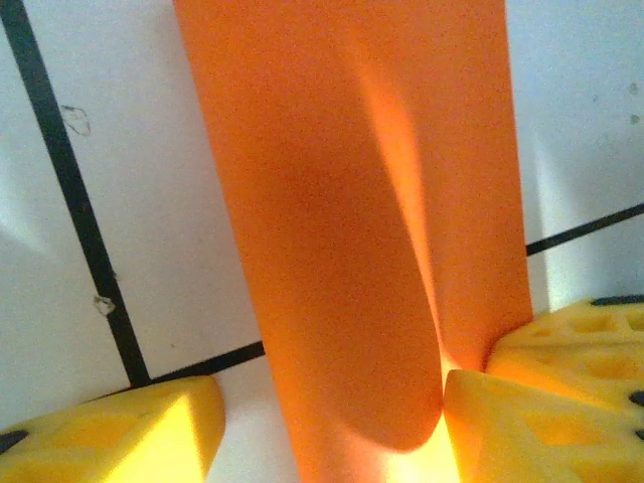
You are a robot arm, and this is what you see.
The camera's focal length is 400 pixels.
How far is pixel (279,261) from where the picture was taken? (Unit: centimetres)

The depth is 8.9 centimetres.

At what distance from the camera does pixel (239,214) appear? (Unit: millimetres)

Estimated at 85 millimetres.

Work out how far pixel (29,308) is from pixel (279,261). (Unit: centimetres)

About 4.9 centimetres, straight-line.

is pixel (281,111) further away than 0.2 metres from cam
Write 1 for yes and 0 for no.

0

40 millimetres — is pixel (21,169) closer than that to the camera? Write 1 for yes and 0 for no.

0

